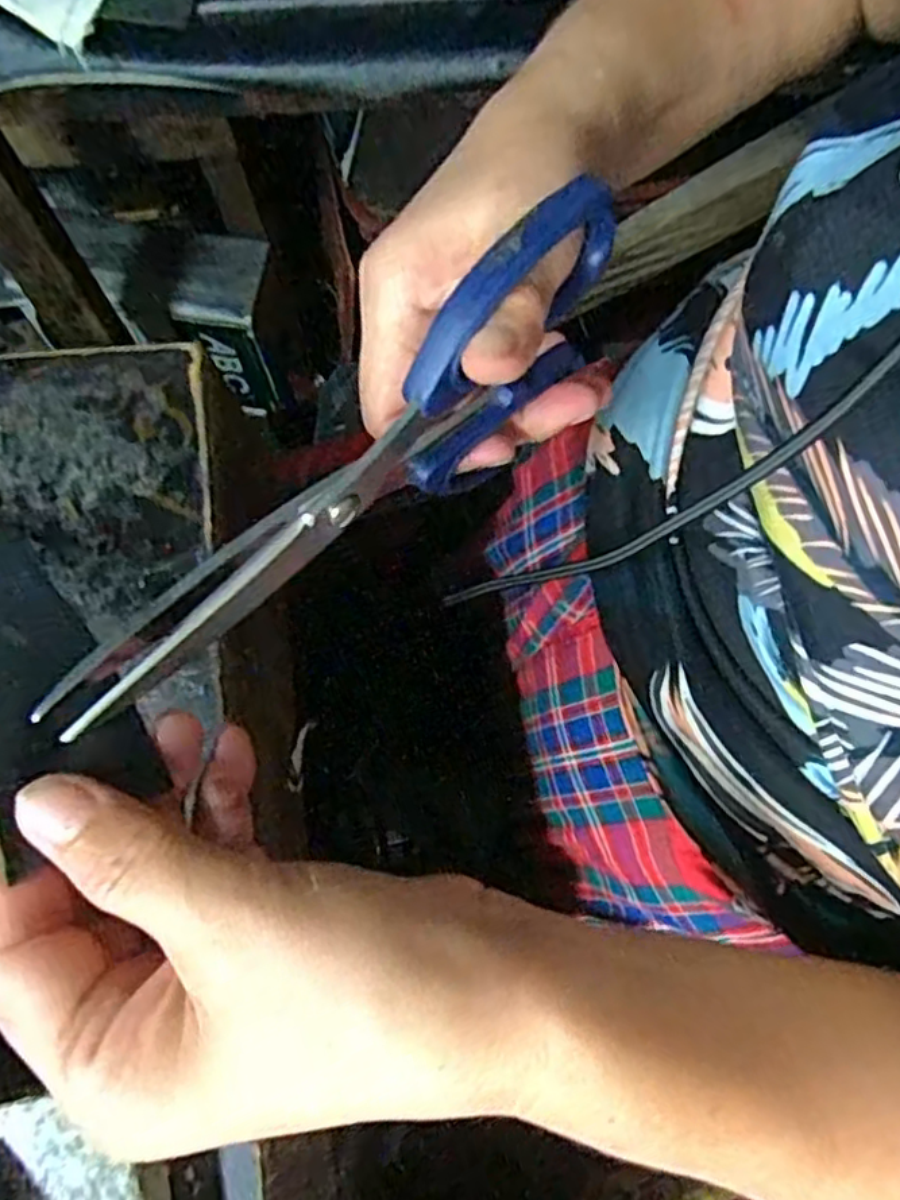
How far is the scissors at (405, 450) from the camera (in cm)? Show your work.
Edge pixels: (61, 746), (612, 199)
True span across the line of sight ~ 20.9 cm
Apparent span = sqrt((612 - 61)**2 + (746 - 199)**2) = 776 px
Focal length ~ 780 px
Distance = focal length * true span / apparent span = 780 * 20.9 / 776 = 21.0 cm
